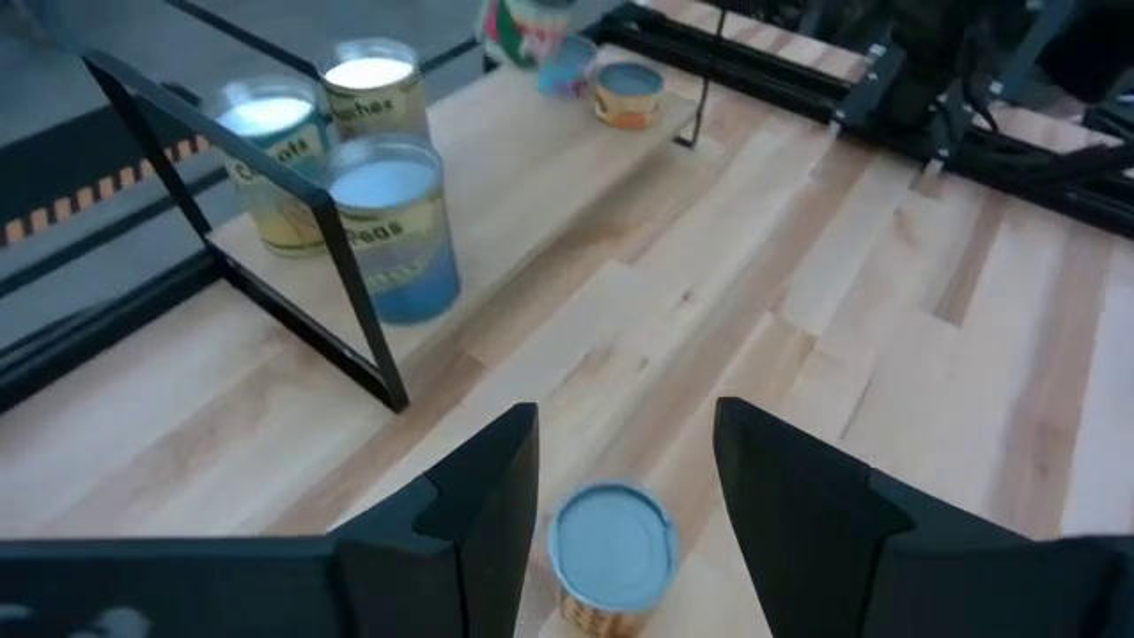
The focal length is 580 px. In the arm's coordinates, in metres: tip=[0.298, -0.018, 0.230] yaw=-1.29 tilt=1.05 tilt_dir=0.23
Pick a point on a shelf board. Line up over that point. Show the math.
Shelf board: pixel (537, 158)
Going straight down, the gripper lands: below the picture
Error right in the picture ~ -0.026 m
Error up in the picture ~ 0.376 m
Picture right, in the arm's axes = (cos(yaw), sin(yaw)) = (cos(-1.29), sin(-1.29)) = (0.277, -0.961)
Picture up, in the arm's axes = (-sin(yaw), cos(yaw)) = (0.961, 0.277)
Move = error right * picture right + error up * picture up = -0.026 * (0.277, -0.961) + 0.376 * (0.961, 0.277) = (0.354, 0.129) m
Target = tip + move = (0.298, -0.018) + (0.354, 0.129) = (0.652, 0.111) m
Length of the move = sqrt(0.354**2 + 0.129**2) = 0.377 m
Lined up already (within 0.02 m)? 0.377 >= 0.02, so no
